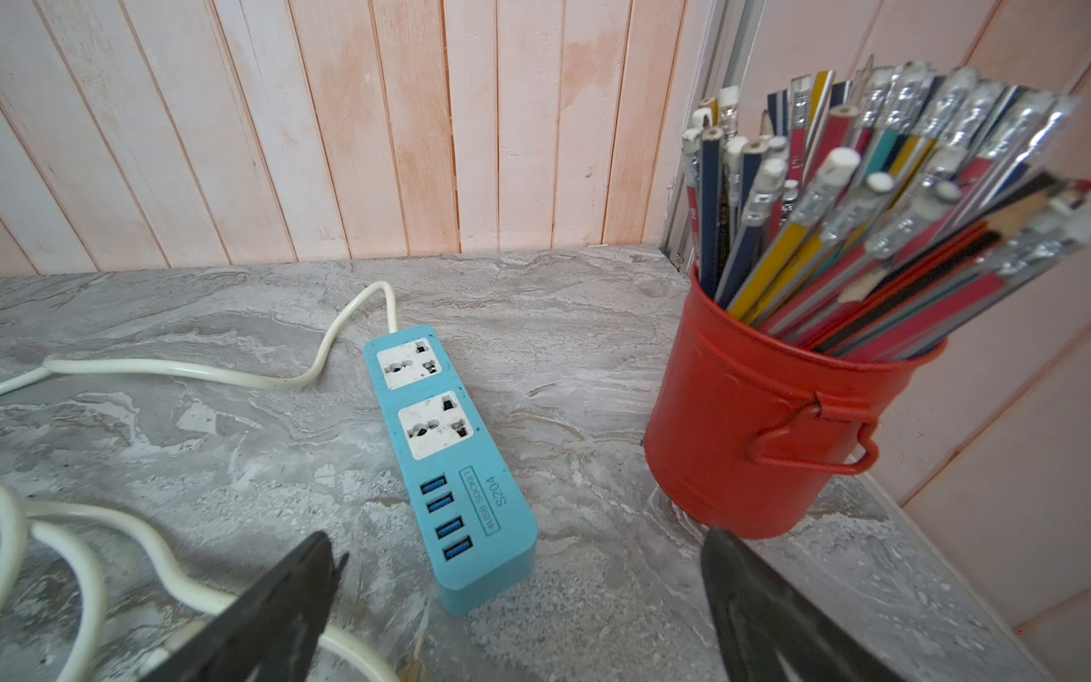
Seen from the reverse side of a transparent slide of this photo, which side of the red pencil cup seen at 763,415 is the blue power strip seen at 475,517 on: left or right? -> Right.
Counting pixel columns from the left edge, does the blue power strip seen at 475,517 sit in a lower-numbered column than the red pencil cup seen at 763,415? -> Yes.
